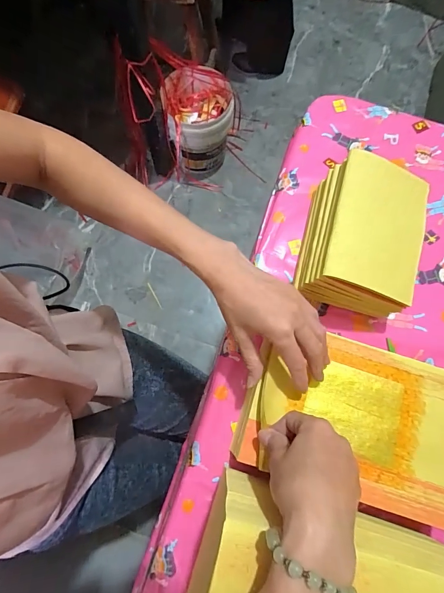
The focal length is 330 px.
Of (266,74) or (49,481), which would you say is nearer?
(49,481)

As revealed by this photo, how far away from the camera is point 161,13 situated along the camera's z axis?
118.6 centimetres

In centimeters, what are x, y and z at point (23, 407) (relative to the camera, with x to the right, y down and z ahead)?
(-15.5, 8.6, 25.7)

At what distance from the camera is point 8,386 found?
233mm

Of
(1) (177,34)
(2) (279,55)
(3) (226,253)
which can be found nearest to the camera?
(3) (226,253)

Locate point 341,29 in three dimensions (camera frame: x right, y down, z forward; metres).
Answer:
(0.534, -1.198, 1.479)

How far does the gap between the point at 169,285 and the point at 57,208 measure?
497mm

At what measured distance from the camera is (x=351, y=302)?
413 mm

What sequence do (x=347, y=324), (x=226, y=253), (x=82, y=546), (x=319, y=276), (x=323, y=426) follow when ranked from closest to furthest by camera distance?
(x=323, y=426) → (x=226, y=253) → (x=319, y=276) → (x=347, y=324) → (x=82, y=546)

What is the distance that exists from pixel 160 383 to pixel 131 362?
0.066 metres

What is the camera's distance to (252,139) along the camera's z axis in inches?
53.99

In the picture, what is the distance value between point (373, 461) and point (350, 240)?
240mm

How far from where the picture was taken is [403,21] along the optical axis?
1463 mm

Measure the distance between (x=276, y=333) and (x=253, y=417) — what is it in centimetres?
10.9

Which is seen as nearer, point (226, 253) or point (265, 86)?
point (226, 253)

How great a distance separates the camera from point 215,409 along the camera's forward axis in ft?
1.316

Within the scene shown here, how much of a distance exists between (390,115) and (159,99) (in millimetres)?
854

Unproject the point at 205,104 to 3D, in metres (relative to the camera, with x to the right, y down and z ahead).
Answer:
(-0.060, -0.684, 1.175)

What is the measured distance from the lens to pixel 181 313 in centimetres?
121.5

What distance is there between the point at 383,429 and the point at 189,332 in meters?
0.900

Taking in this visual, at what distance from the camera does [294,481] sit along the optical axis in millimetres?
228

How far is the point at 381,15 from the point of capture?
57.99 inches

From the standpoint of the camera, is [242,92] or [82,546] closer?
[82,546]
